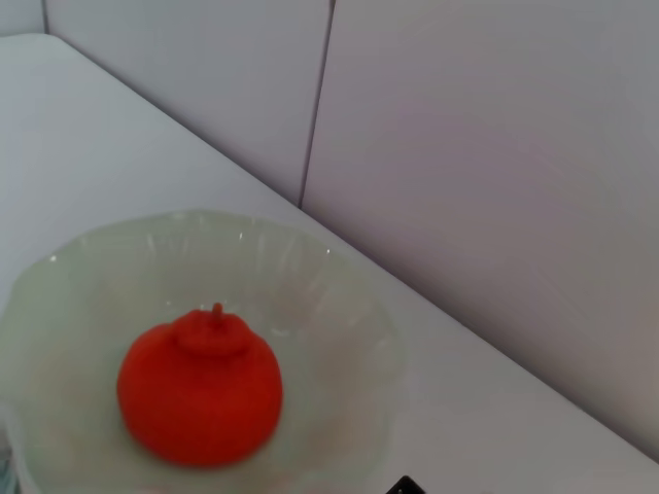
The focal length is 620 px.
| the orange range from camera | 31.1 cm |
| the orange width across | 8.2 cm |
